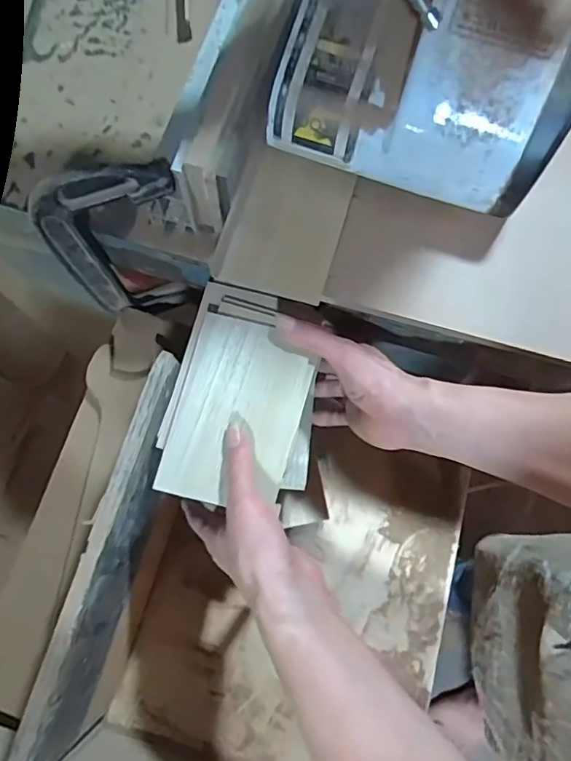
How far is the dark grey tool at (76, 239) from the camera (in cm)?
54.4
